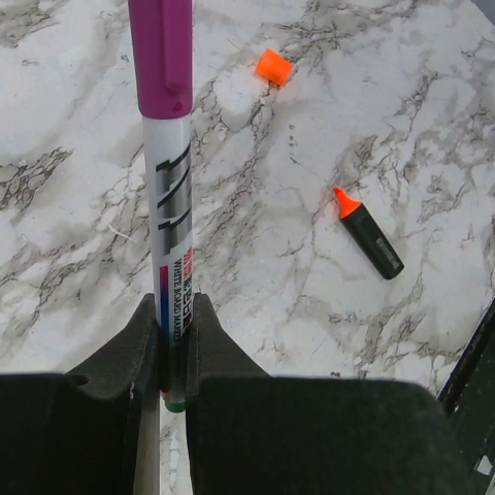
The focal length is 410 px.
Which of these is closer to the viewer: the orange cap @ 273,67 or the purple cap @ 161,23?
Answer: The purple cap
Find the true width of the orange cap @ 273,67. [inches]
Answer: About 1.2 in
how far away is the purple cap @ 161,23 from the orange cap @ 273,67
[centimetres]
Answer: About 35.2 cm
